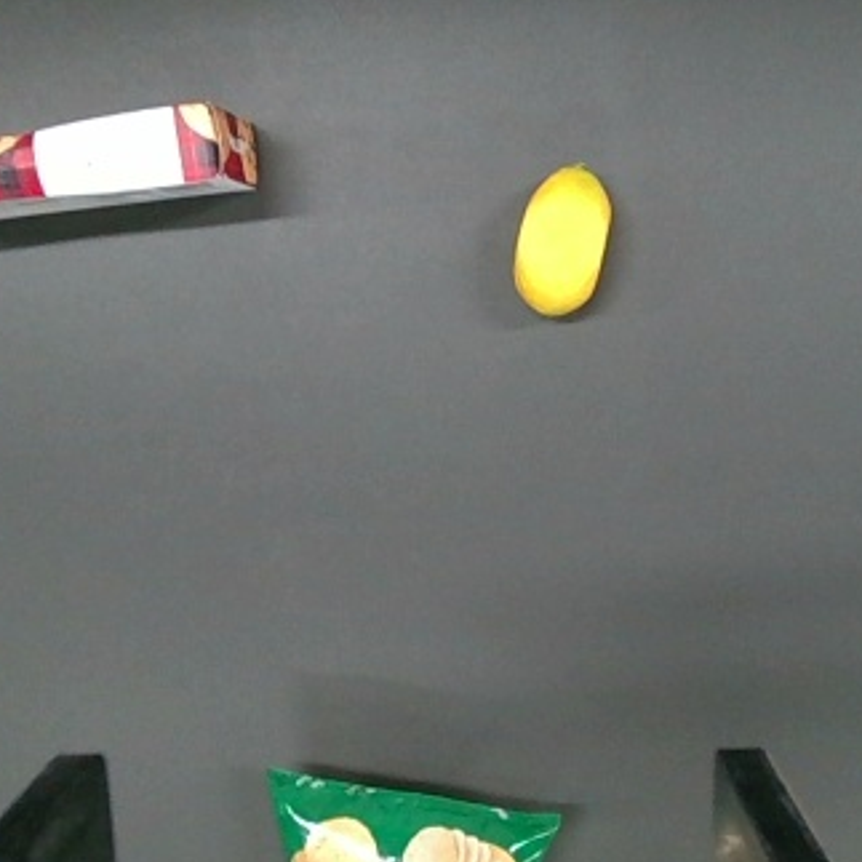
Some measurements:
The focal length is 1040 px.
> Which side of the image should the box at pixel (166,153) move toward to become horizontally centred?
Right.
> Does forward motion of 30 centimetres put the gripper's fingertips on the far side of the point level with the yellow lemon?
No.
> Which vertical direction, in this photo, should the gripper move to close the distance between itself and the box at pixel (166,153)?
Up.
> What is the camera-frame offset (left/right, up/down, forward/back) of the yellow lemon at pixel (564,228) relative to the box at pixel (166,153)? Answer in cm.
Right by 20.8 centimetres, down by 3.2 centimetres and forward by 3.8 centimetres.
